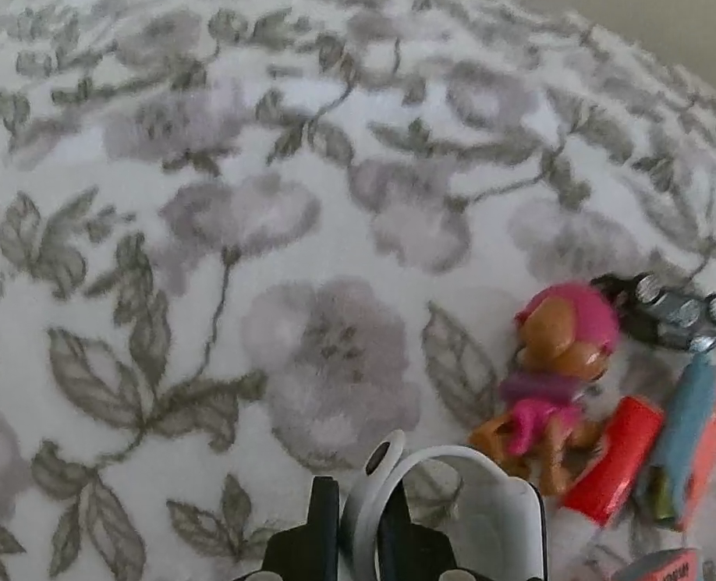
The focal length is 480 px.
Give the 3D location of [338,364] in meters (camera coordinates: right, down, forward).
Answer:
(-0.007, 0.027, 0.175)

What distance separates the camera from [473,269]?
0.660 feet

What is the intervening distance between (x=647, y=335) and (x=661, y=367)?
0.028 metres

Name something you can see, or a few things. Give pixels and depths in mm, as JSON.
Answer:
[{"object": "dark screen", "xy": [498, 527], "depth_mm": 104}]

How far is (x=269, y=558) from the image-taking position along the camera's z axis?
0.081 meters

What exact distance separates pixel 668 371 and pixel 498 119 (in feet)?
0.516

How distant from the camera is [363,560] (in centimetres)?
9.9

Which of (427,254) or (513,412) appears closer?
(513,412)

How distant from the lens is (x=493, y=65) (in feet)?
0.914

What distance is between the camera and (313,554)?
3.20 inches

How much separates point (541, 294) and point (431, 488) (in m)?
0.082

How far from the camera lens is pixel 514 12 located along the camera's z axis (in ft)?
1.070

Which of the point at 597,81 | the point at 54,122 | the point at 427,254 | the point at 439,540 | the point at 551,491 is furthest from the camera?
the point at 597,81

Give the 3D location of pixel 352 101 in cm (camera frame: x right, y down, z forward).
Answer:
(-0.3, -10.0, 23.9)

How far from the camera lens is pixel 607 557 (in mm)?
147

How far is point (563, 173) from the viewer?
0.236 metres

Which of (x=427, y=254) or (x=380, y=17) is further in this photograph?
(x=380, y=17)

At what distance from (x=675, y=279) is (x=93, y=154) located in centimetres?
30.7
